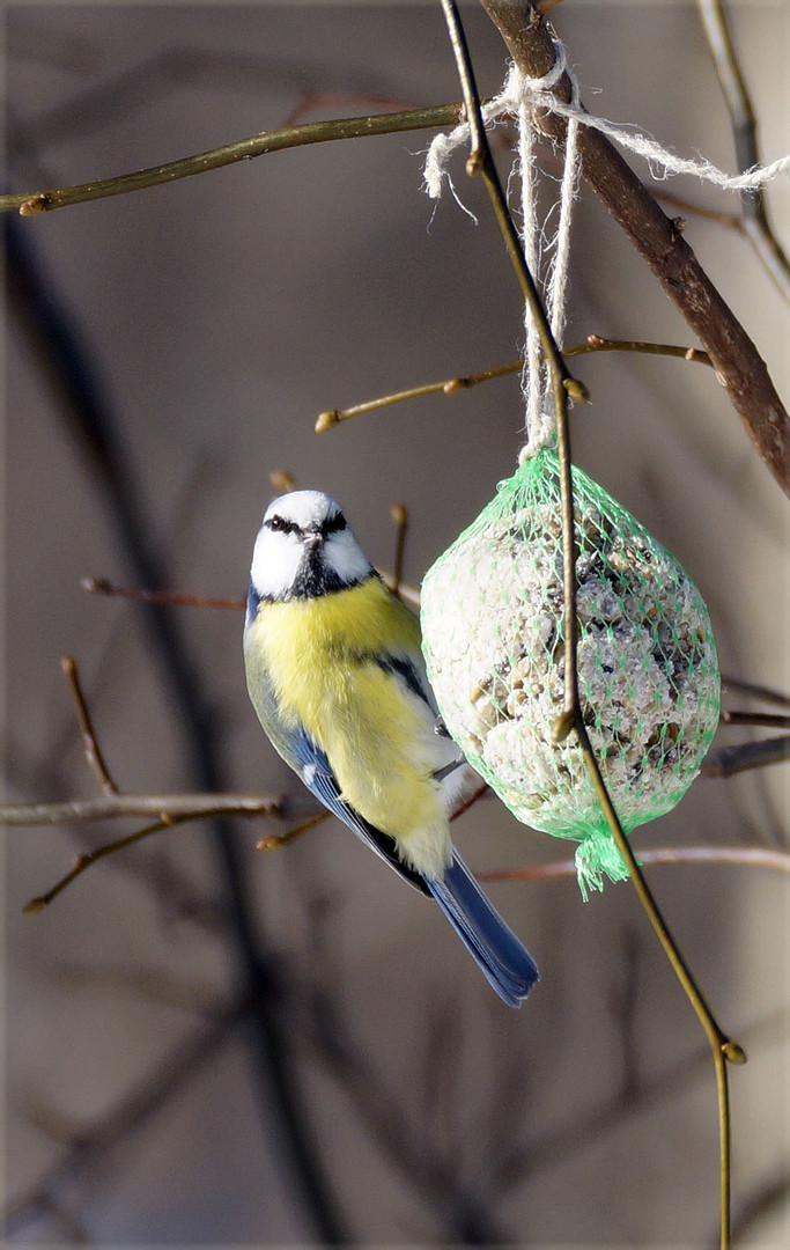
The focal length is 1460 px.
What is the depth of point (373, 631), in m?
0.32
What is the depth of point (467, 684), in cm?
25.6
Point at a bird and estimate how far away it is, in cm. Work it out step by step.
Location: (364, 715)
Edges: (266, 509), (510, 1004)
Size in pixels = sqrt((510 - 266)^2 + (1004 - 509)^2) = 552 px
True size: about 12.1 cm
Depth = focal length * true size / size in pixels = 1460 * 12.1 / 552 = 32.0 cm
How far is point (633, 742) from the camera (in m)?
0.25
